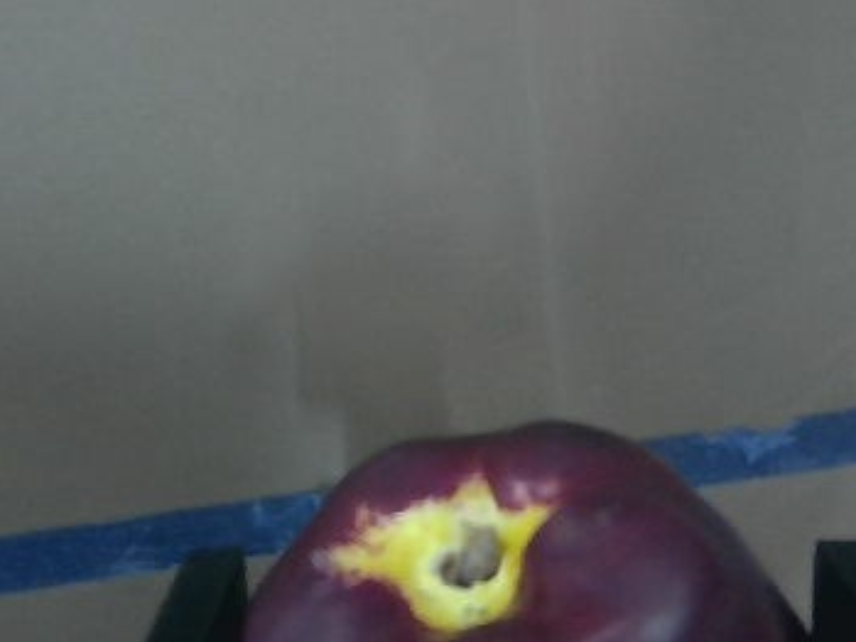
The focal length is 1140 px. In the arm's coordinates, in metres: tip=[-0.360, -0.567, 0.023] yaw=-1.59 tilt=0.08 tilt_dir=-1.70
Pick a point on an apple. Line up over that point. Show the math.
Apple: pixel (523, 591)
Where the gripper would land: (524, 585)
Gap right in the picture ≈ -0.003 m
Gap up in the picture ≈ 0.009 m
Picture right, in the arm's axes = (cos(yaw), sin(yaw)) = (cos(-1.59), sin(-1.59)) = (-0.019, -1.000)
Picture up, in the arm's axes = (-sin(yaw), cos(yaw)) = (1.000, -0.019)
Move = gap right × picture right + gap up × picture up = -0.003 × (-0.019, -1.000) + 0.009 × (1.000, -0.019) = (0.009, 0.003) m
Target = tip + move = (-0.360, -0.567) + (0.009, 0.003) = (-0.351, -0.564) m
Distance to move = √(0.009² + 0.003²) = 0.009 m
Lined up before the move (within 0.02 m)? 0.009 < 0.02, so yes
